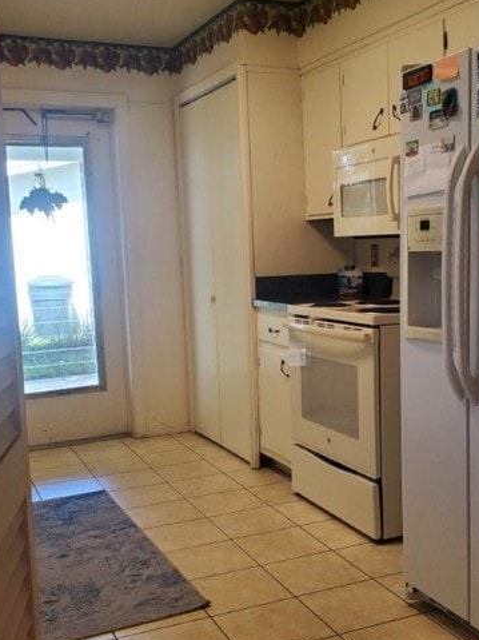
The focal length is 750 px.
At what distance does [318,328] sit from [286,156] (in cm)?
123

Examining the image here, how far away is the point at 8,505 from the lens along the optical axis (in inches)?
47.0

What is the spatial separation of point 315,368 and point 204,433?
1771 mm

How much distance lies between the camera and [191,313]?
517 centimetres

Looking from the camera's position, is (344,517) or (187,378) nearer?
(344,517)

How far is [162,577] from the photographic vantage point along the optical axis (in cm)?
294

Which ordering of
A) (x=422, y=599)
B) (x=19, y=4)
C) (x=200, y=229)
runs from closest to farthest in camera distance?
(x=422, y=599) → (x=19, y=4) → (x=200, y=229)

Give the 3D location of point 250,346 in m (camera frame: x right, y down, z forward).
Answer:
(0.06, 0.15, 4.30)

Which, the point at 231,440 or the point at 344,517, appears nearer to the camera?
the point at 344,517

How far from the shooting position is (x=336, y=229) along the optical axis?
3782 mm

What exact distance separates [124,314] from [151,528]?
201cm

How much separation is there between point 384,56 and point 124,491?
8.40 ft

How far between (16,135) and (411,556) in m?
3.64

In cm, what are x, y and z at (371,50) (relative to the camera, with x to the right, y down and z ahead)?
(62, -126, 354)

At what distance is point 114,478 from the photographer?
4.31 meters

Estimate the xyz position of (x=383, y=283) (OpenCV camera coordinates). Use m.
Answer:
(0.78, -0.19, 4.02)

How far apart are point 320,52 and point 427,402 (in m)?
2.30

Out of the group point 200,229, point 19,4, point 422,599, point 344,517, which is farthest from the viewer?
point 200,229

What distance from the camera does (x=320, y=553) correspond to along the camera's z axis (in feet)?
10.2

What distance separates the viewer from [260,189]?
418 cm

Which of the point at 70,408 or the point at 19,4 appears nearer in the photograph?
the point at 19,4

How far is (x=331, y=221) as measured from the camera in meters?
4.36

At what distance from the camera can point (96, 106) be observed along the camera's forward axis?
4.96 m
